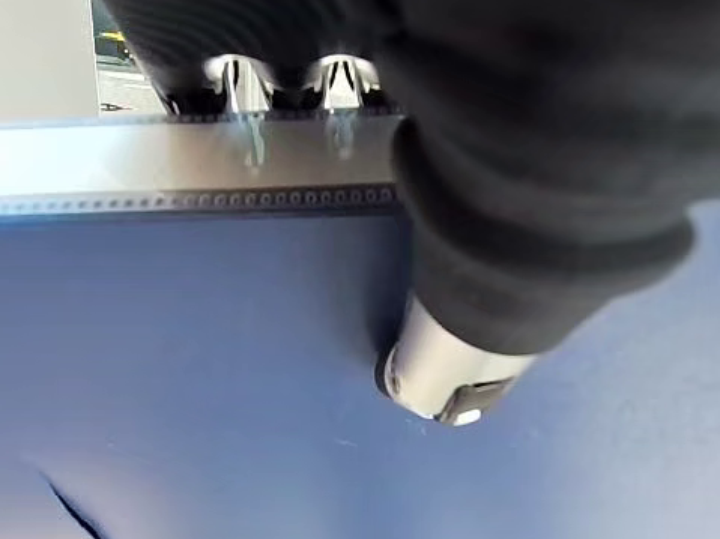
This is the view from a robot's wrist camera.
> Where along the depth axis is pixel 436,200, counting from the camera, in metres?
About 0.061 m.
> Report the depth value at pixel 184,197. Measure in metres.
About 0.082 m.
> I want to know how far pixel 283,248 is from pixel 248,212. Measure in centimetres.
About 0.9 cm.
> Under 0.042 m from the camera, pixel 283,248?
No.
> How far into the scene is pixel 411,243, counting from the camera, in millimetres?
About 84 mm.
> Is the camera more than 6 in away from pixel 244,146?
No.
